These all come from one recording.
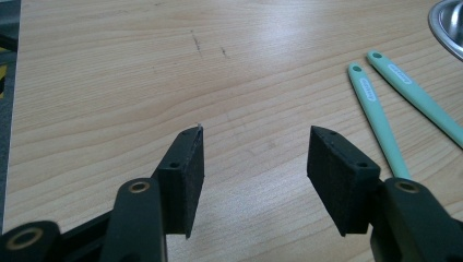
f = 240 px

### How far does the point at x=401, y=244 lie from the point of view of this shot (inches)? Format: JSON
{"estimate_in": 2.1}

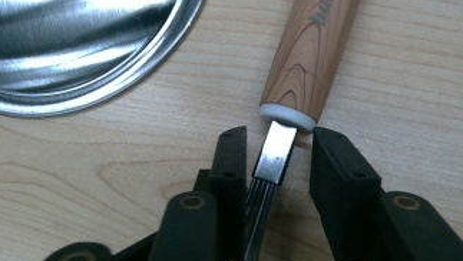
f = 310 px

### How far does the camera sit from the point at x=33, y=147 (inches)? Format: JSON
{"estimate_in": 5.3}

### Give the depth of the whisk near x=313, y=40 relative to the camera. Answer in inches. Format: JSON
{"estimate_in": 4.1}

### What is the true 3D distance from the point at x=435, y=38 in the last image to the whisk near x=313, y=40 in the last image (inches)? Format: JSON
{"estimate_in": 2.1}

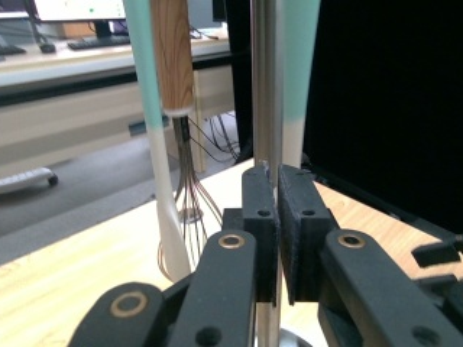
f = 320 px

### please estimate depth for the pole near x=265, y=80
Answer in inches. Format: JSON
{"estimate_in": 5.8}

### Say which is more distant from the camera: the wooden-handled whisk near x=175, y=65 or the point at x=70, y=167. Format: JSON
{"estimate": "point at x=70, y=167"}

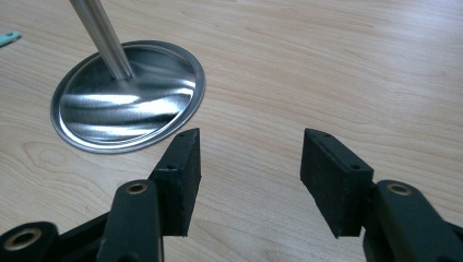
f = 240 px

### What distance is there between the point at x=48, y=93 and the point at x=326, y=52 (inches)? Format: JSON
{"estimate_in": 11.5}

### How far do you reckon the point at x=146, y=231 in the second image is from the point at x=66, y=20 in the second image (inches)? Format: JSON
{"estimate_in": 3.7}

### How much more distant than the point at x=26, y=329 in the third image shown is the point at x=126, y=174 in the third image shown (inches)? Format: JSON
{"estimate_in": 59.1}

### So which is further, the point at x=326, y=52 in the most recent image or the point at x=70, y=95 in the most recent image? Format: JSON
{"estimate": "point at x=326, y=52 in the most recent image"}

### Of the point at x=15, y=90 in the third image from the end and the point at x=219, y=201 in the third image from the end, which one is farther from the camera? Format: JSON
{"estimate": "point at x=15, y=90 in the third image from the end"}

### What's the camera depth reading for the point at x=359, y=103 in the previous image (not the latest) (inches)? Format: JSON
{"estimate_in": 41.4}

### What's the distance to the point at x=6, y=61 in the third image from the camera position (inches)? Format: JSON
{"estimate_in": 46.8}

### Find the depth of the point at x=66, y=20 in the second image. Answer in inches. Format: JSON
{"estimate_in": 5.4}

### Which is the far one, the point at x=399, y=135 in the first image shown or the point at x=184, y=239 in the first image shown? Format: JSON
{"estimate": "point at x=399, y=135 in the first image shown"}

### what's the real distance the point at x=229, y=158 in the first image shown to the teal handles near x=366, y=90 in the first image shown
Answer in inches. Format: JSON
{"estimate_in": 4.9}

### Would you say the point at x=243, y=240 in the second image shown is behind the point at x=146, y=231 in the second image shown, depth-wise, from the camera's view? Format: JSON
{"estimate": false}

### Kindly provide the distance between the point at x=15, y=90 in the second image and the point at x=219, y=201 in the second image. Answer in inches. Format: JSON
{"estimate_in": 4.5}

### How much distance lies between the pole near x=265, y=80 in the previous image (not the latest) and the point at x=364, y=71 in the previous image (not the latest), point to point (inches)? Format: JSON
{"estimate_in": 39.0}

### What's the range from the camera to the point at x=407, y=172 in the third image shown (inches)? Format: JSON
{"estimate_in": 39.3}

